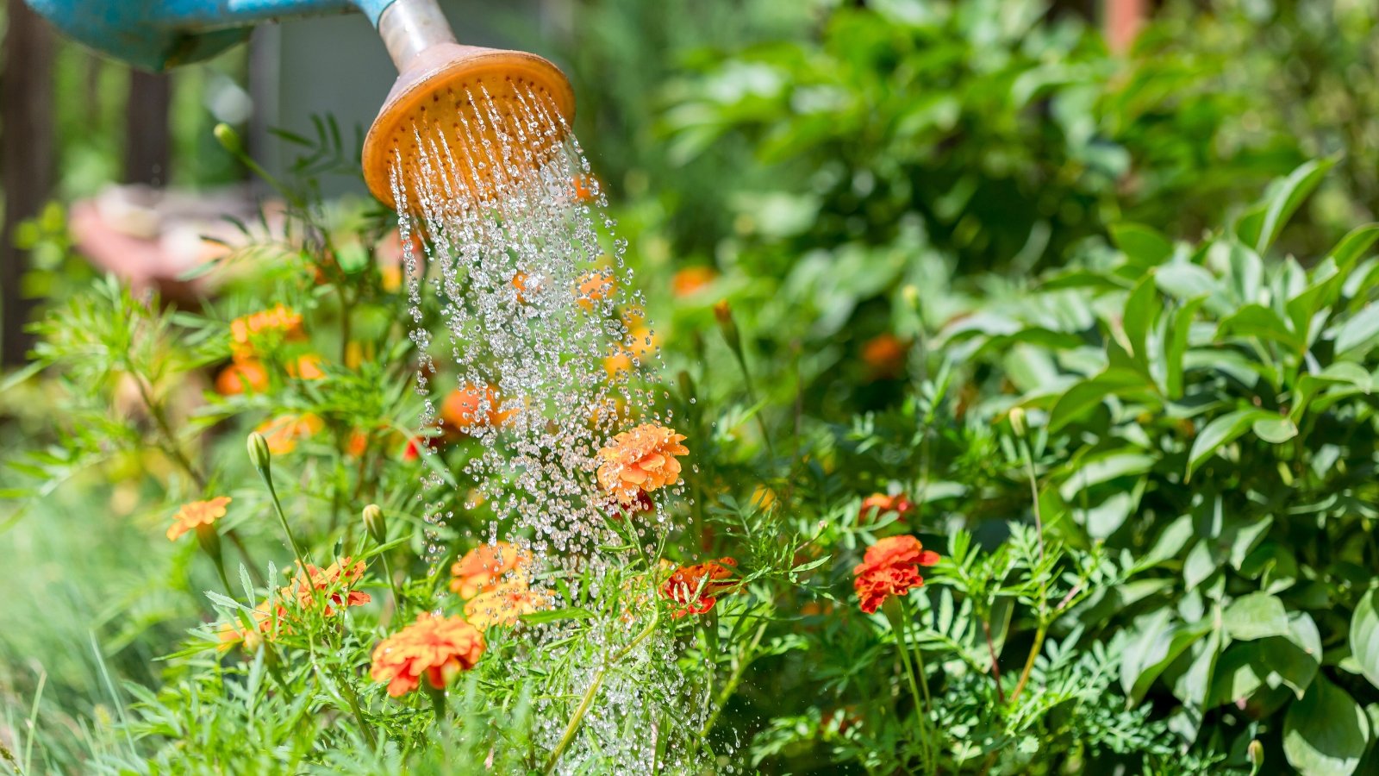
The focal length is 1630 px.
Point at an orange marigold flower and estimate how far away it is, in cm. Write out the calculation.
Pixel: (427, 653)
Opposite edges: (370, 674), (483, 634)
Span in pixels = √((483 - 370)² + (674 - 634)²) = 120 px
Actual span ≈ 5.4 cm
Depth = focal length · actual span / span in pixels = 1630 · 5.4 / 120 = 73.3 cm
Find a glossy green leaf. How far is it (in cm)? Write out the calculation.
Pixel: (1289, 199)
Opposite edges: (1255, 250), (1321, 159)
Span in pixels = √((1321 - 1255)² + (250 - 159)²) = 112 px
Actual span ≈ 7.0 cm
Depth = focal length · actual span / span in pixels = 1630 · 7.0 / 112 = 101.9 cm
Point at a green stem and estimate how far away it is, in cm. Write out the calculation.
Pixel: (595, 693)
Opposite edges: (544, 771), (658, 610)
Span in pixels = √((658 - 544)² + (771 - 610)²) = 197 px
Actual span ≈ 9.3 cm
Depth = focal length · actual span / span in pixels = 1630 · 9.3 / 197 = 76.9 cm
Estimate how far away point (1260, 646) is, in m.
0.90
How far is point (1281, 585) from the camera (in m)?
0.92
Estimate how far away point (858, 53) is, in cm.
149.9
